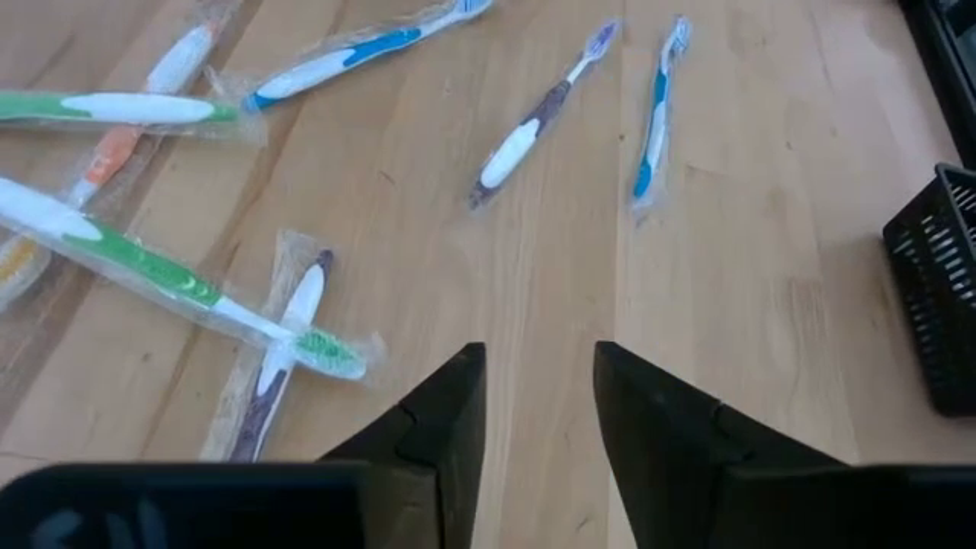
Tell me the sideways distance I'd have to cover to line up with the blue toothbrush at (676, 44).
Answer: right by 12.9 centimeters
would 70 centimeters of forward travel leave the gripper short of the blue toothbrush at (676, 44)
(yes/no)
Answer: no
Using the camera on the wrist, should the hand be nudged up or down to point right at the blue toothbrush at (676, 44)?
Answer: up
